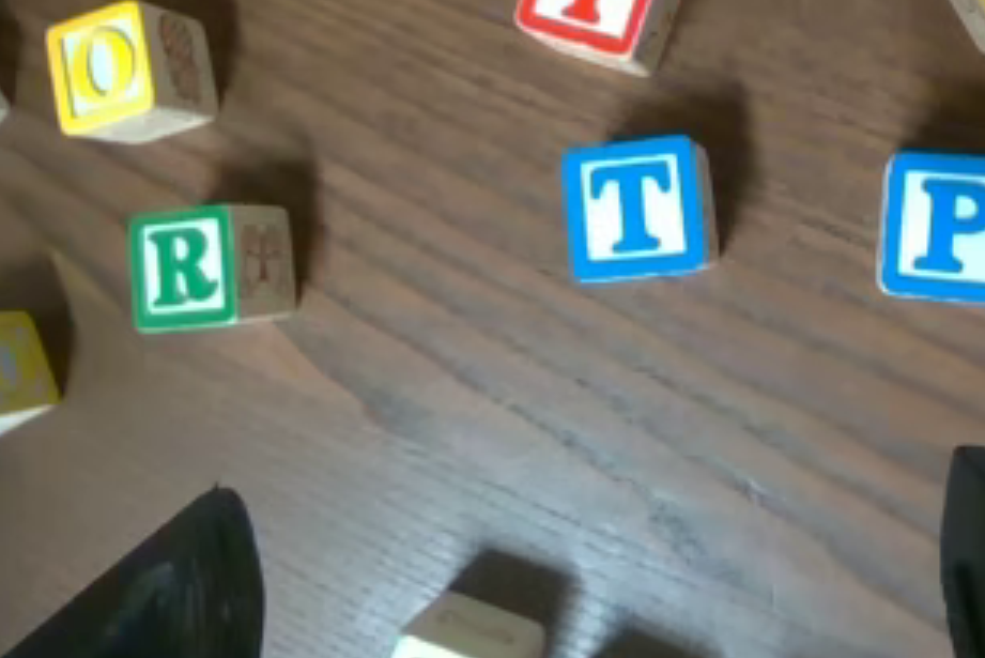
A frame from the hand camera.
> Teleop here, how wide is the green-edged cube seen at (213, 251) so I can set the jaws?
40 millimeters.
